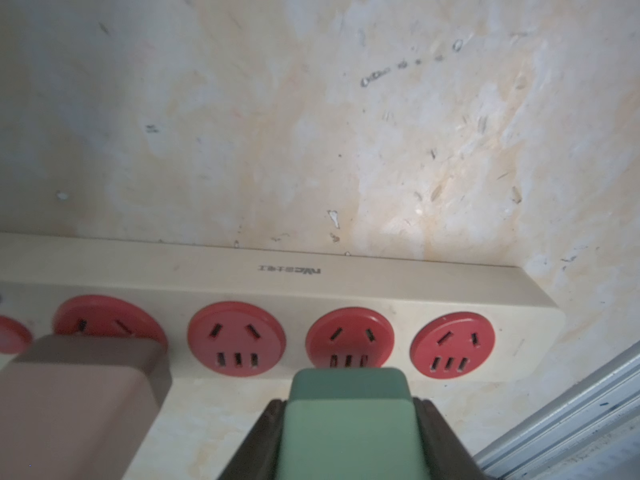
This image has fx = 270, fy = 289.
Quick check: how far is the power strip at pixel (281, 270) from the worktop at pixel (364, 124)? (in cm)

6

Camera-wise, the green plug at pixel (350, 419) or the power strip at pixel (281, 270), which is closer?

green plug

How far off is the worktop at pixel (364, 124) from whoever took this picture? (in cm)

10

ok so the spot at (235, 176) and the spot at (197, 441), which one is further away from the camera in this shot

spot at (197, 441)

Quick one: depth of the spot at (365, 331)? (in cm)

10

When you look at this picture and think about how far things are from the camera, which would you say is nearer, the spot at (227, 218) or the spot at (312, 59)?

spot at (312, 59)

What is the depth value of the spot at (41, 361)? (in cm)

10

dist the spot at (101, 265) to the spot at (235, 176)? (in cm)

6

